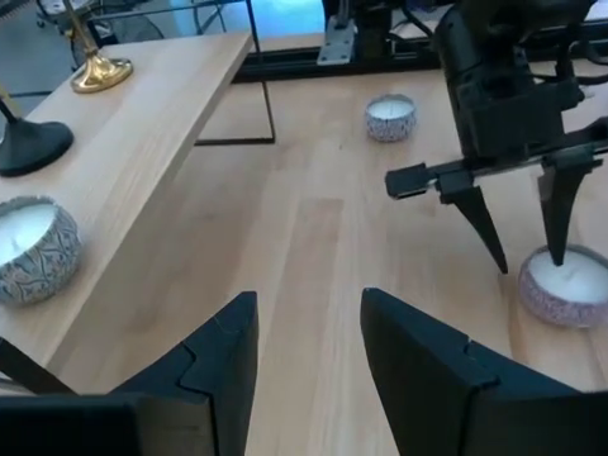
In camera coordinates, point x=77, y=291 has a depth of 8.5 inches.
The vector from point x=91, y=137 to point x=19, y=48 has a length of 177.1 inches.
In terms of distance to the camera, between point x=91, y=137 and point x=584, y=50 the larger belongs to point x=584, y=50.
